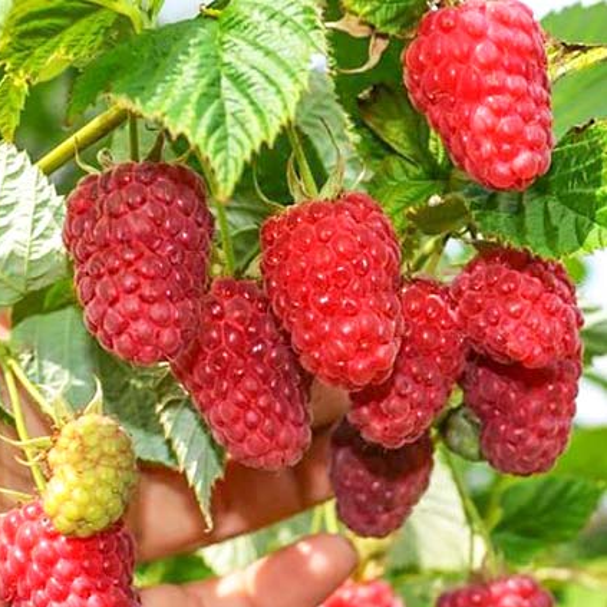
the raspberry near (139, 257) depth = 16.4 in
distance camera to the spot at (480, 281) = 17.4 in
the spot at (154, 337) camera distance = 16.2 in
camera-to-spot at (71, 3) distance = 16.3 in
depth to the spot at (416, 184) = 17.8 in
